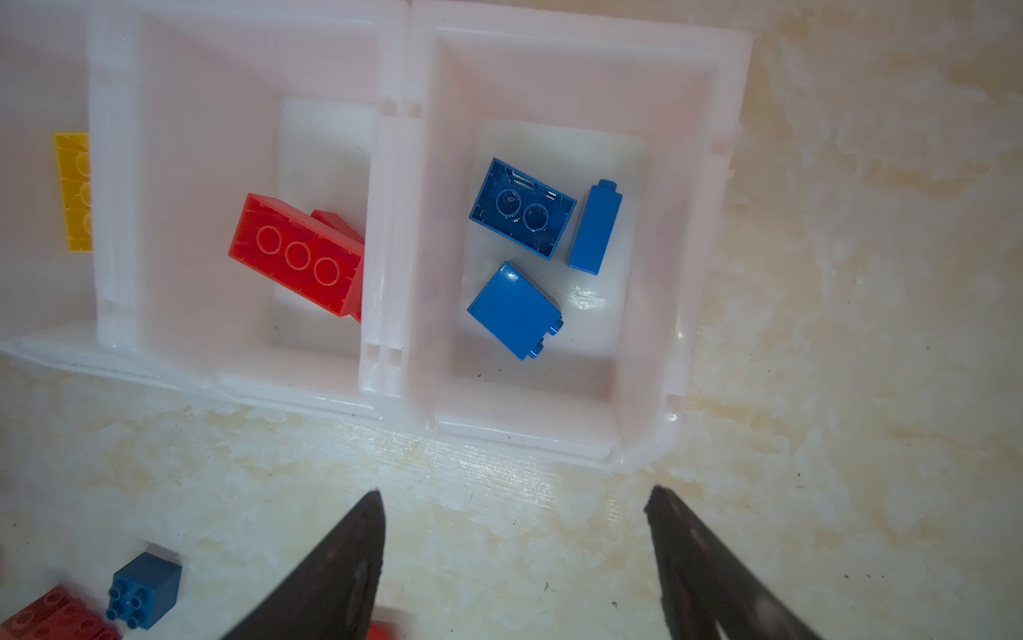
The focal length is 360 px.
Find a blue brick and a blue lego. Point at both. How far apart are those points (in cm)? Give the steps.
Blue brick: at (605, 201), depth ≈ 17.4 cm
Blue lego: at (520, 207), depth ≈ 18.8 cm
Gap in the image plane ≈ 4.1 cm
Depth gap = 18.8 - 17.4 = 1.4 cm
Total distance = √(gap in the image plane² + depth gap²) = √(4.1² + 1.4²) = 4.3 cm
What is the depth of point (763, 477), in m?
0.22
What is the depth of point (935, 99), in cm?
18.4
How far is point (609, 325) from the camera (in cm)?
21.3
